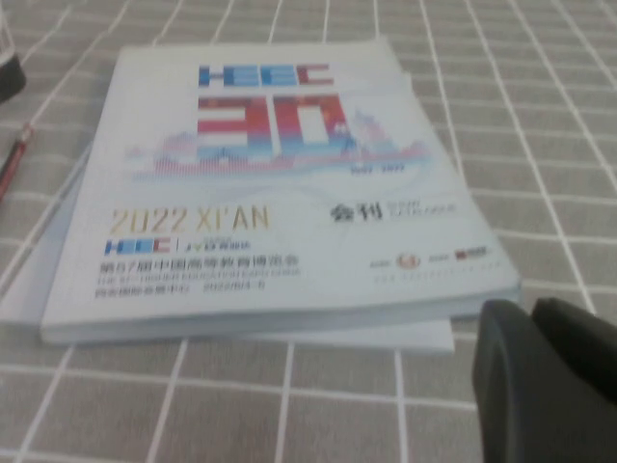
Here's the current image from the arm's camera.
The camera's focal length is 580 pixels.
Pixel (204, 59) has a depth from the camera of 43.6 centimeters.
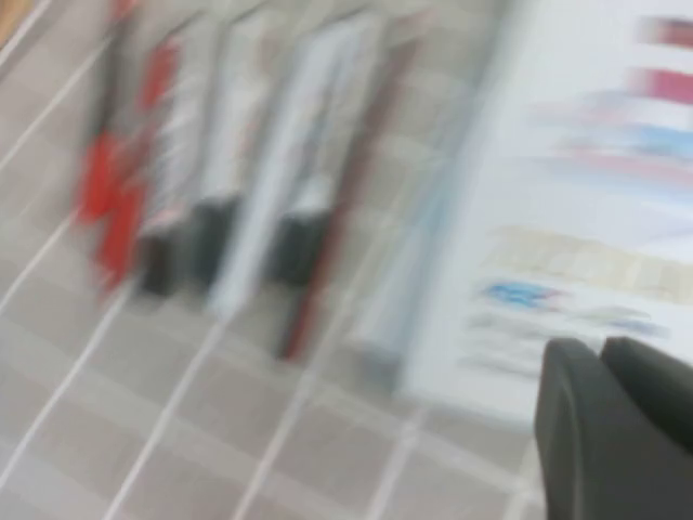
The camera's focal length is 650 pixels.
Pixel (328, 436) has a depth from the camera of 27.2 centimeters.
